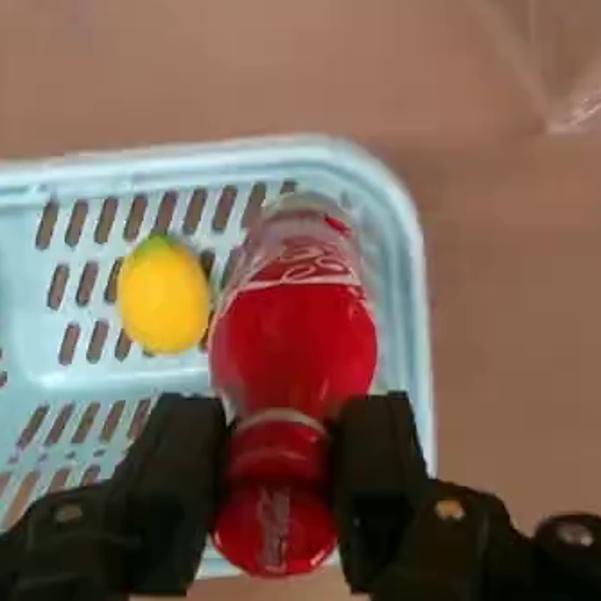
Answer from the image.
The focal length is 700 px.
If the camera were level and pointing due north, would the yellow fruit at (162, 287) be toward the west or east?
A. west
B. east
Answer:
A. west
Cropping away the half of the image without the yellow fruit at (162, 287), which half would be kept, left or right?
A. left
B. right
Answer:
A. left
